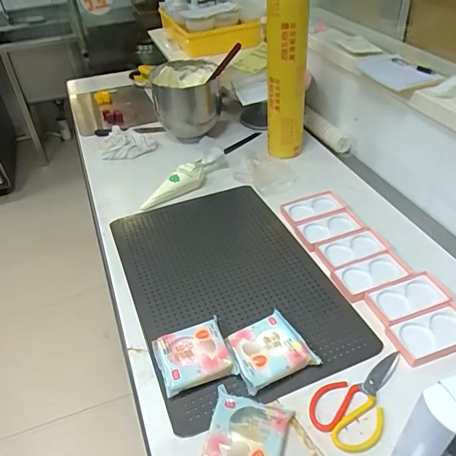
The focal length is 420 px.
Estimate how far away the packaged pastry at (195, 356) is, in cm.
73.5
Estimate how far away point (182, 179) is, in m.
1.144
